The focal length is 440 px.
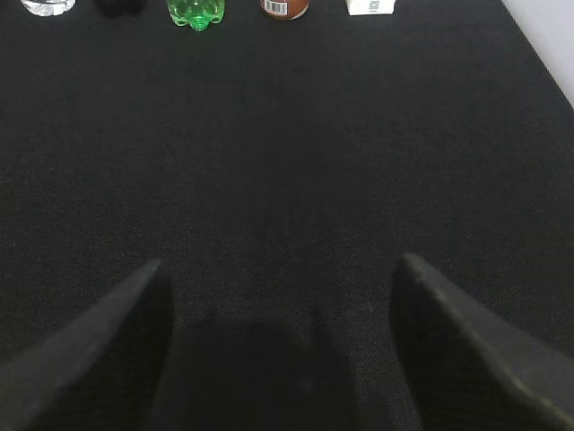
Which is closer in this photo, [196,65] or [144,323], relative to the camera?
[144,323]

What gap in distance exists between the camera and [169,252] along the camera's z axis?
29.3 centimetres

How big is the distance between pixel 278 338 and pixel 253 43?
0.942ft

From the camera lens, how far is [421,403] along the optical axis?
0.097m

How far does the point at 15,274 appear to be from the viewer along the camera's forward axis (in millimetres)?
285

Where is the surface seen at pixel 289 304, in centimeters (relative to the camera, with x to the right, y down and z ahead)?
(0.0, 6.5, 27.2)

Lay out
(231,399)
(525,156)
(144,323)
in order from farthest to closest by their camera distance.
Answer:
(525,156)
(231,399)
(144,323)

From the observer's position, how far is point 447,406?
8.4 cm

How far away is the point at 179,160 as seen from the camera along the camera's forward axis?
34.0 cm

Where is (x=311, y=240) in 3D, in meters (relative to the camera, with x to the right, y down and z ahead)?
(0.015, 0.028, 0.299)

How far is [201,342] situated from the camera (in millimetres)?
259

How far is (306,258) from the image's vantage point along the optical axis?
291mm

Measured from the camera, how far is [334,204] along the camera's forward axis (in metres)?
0.316

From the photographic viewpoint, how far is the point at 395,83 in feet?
1.285

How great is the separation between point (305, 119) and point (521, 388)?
12.47 inches

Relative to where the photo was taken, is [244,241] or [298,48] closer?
[244,241]

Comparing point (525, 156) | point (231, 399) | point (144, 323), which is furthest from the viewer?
point (525, 156)

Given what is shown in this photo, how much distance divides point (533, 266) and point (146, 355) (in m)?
0.270

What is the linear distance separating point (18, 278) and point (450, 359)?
0.934ft

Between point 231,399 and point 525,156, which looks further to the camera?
point 525,156

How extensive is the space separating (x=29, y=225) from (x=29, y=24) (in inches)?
9.96

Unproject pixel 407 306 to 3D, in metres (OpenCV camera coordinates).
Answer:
(0.028, 0.025, 0.105)

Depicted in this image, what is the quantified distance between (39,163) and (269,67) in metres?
0.208
